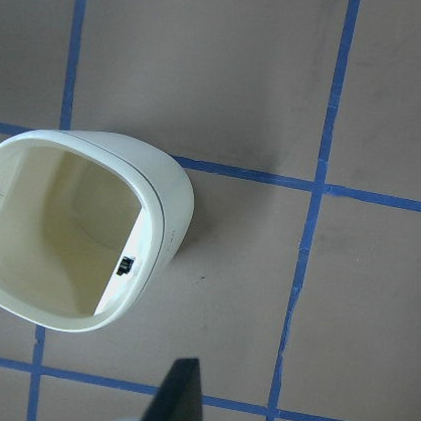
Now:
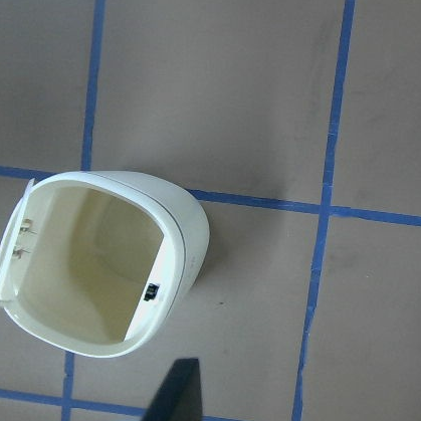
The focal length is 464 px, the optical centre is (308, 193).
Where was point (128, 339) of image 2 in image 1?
[98, 313]
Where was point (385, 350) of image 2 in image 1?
[370, 336]
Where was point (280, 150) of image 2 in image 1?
[275, 120]
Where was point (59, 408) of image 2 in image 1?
[29, 374]
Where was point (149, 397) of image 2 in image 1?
[122, 368]
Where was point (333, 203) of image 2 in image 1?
[327, 181]
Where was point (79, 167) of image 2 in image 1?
[58, 124]
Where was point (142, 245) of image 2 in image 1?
[121, 212]
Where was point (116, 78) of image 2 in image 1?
[100, 29]
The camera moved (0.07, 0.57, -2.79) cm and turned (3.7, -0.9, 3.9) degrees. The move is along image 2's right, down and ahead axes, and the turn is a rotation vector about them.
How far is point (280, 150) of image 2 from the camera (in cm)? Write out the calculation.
Same point in image 1: (275, 120)
Lens distortion: small
Without the rotation = (275, 120) rotated by (-3.7, 0.9, -3.9) degrees = (279, 153)
Disparity in y = 153 - 150 = 3 px, too small to triangulate
Depth ≈ 46.2 cm
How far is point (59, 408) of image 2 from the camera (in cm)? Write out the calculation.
Same point in image 1: (29, 374)
Lens distortion: small
Without the rotation = (29, 374) rotated by (-3.7, 0.9, -3.9) degrees = (45, 427)
Disparity in y = 427 - 408 = 19 px
Pixels from centre = 427 - 193 = 234 px
Depth = (focal length · move down - pixels from centre · move ahead) / disparity = (464 · 0.57 - 234 · (-2.79)) / 19 = (264.48 - (-652.86)) / 19 = 917.34 / 19 = 48.3 cm
